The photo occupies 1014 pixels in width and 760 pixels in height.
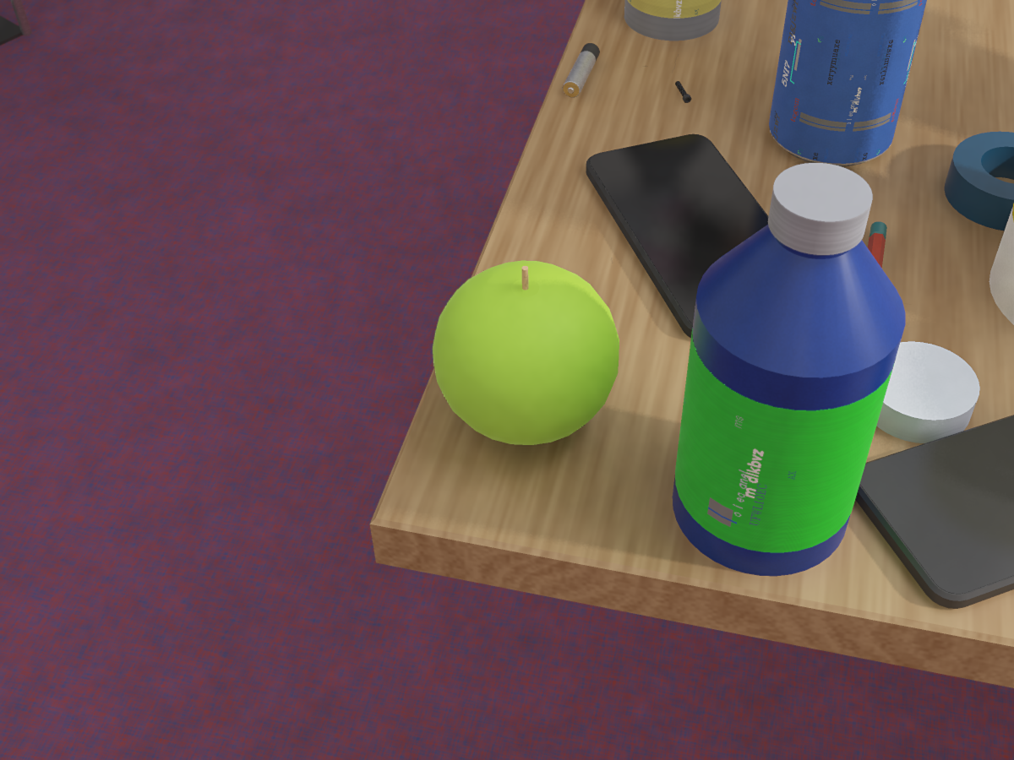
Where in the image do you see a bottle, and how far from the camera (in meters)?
[786, 379], 0.388 meters

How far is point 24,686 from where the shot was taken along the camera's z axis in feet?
3.950

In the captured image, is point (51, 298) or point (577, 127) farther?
point (51, 298)

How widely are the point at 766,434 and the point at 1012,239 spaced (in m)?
0.212

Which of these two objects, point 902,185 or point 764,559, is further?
point 902,185

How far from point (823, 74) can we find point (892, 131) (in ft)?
0.200

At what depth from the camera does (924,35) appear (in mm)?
735

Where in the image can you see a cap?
(928, 393)

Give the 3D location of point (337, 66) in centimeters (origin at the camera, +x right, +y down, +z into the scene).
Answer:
(-27.8, -51.5, 200.0)

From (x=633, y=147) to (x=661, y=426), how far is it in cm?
19.3

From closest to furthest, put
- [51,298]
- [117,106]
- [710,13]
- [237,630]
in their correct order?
[710,13]
[237,630]
[51,298]
[117,106]

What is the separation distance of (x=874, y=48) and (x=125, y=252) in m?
1.291

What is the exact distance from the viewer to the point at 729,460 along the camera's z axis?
42.6 centimetres

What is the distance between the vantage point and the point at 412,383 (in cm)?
148.6

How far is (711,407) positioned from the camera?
41.8 cm

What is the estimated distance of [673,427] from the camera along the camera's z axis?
0.516 meters

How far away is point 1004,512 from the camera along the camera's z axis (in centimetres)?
47.1

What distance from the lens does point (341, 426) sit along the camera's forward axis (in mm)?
1438

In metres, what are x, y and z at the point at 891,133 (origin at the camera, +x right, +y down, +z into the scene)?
(0.201, -0.129, 0.639)
